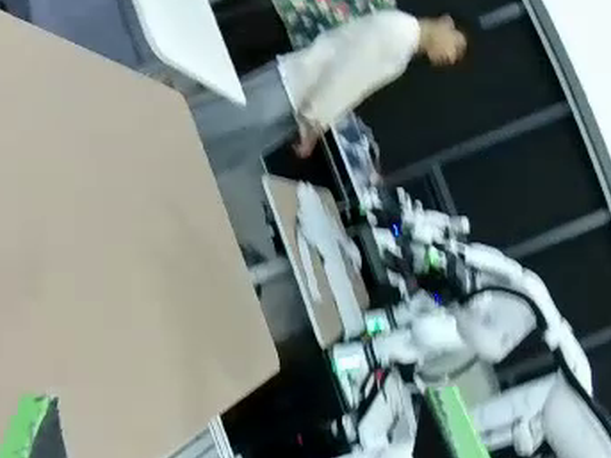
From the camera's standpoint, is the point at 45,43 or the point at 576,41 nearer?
the point at 45,43

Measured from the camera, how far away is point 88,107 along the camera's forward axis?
87.7 centimetres

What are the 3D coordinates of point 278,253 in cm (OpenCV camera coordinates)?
(-8.8, 8.3, 214.1)

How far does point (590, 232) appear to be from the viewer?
4391 millimetres

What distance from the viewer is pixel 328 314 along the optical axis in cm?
224.9

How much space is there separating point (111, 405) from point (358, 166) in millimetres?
3870

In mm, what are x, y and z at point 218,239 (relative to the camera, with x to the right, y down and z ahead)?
(-161, 20, 1189)

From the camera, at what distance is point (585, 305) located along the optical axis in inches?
174.46

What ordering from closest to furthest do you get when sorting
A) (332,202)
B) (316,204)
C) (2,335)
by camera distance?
(2,335) < (316,204) < (332,202)

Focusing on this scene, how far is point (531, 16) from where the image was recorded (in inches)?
171.07

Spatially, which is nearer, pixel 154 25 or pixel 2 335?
pixel 2 335

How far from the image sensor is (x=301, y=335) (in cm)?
210.0

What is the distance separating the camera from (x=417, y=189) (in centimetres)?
470.6

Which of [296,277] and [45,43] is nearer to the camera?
[45,43]

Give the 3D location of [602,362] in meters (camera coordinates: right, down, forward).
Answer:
(2.229, 0.984, 4.418)

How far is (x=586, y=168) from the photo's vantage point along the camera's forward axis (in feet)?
14.340

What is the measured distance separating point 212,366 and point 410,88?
404.0 cm

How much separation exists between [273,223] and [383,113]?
114.32 inches

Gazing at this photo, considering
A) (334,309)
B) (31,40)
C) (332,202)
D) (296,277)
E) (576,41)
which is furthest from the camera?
(576,41)

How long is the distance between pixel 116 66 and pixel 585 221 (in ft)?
13.509

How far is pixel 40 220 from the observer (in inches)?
26.44

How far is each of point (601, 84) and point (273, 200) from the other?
308.0cm

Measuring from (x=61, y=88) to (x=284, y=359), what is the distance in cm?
145.6
